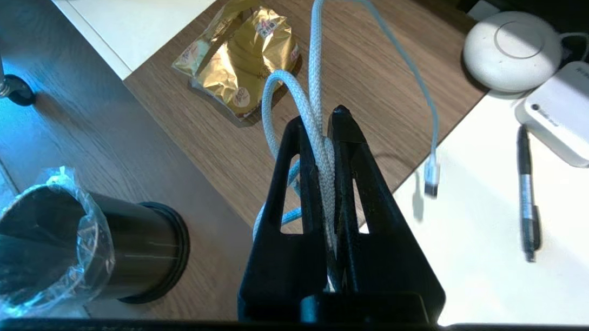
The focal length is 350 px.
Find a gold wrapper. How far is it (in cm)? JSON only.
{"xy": [245, 47], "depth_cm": 41.5}
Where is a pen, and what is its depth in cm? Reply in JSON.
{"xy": [528, 208], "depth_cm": 35.7}
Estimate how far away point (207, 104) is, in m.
0.46
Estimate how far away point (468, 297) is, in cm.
34.7
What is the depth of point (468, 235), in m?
0.36
